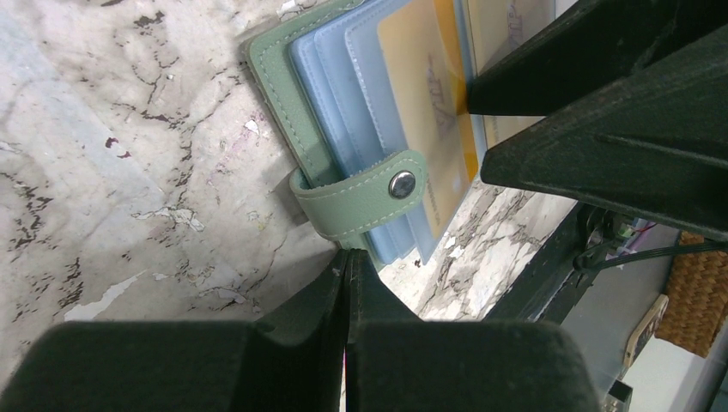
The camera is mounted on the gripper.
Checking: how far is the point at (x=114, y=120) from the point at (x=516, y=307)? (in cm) 27.7 centimetres.
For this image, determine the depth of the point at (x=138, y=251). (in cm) 10.2 centimetres.
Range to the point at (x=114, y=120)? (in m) 0.090 metres.
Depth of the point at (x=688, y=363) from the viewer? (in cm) 190.1 centimetres.
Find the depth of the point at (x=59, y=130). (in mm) 84 millimetres.
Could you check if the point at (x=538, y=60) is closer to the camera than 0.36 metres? Yep.
